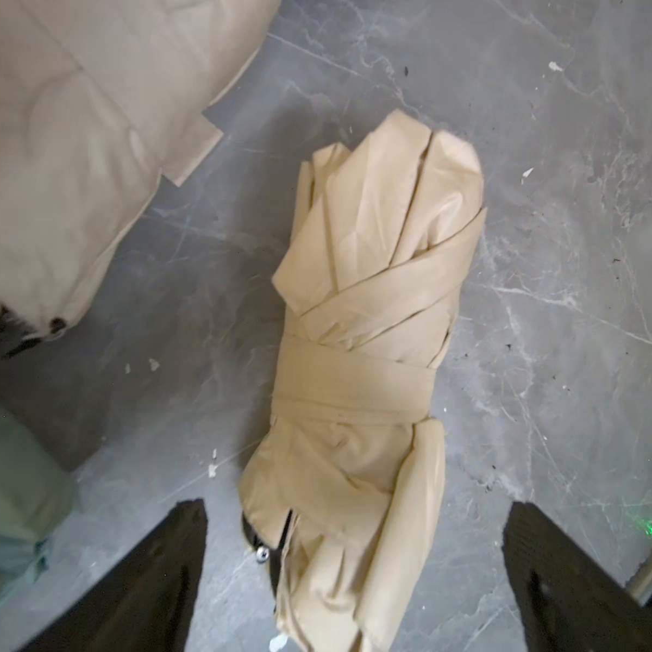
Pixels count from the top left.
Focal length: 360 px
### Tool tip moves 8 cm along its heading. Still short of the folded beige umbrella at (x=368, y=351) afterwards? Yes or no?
no

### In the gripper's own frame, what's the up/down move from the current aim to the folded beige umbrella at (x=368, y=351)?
2.3 cm up

